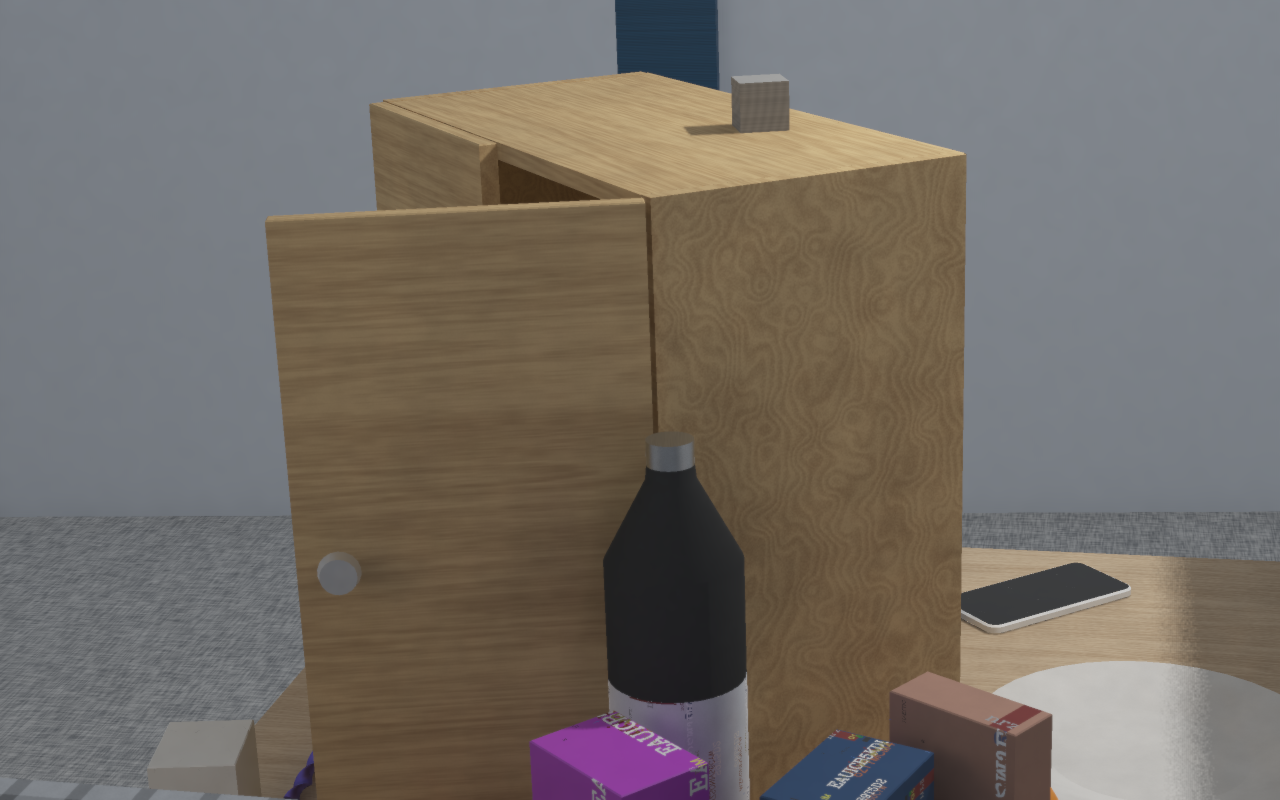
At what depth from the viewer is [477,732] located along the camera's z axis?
4.485 feet

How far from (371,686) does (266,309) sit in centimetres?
310.3

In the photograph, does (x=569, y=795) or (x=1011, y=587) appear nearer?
(x=569, y=795)

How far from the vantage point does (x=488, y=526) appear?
1.325 meters

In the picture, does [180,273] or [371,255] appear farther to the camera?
[180,273]

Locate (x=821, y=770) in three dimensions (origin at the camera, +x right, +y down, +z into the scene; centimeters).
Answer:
(10.3, 21.1, 117.7)

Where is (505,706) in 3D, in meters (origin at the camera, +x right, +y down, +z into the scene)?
(-0.089, 0.202, 1.363)

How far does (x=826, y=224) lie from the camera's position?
4.400 feet

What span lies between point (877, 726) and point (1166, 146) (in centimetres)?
288.4

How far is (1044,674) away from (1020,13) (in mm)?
2678

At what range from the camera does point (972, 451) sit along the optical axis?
4.337 m

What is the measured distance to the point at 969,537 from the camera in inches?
167.04

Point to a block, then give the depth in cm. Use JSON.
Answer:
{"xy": [760, 103], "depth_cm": 148.1}

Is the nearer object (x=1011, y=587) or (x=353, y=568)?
(x=353, y=568)

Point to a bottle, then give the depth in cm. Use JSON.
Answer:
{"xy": [680, 618], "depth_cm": 125.1}

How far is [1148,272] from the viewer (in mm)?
4193

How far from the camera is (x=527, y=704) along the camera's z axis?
53.69 inches

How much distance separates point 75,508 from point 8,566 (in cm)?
29.6

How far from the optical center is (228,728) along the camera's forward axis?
1429 millimetres
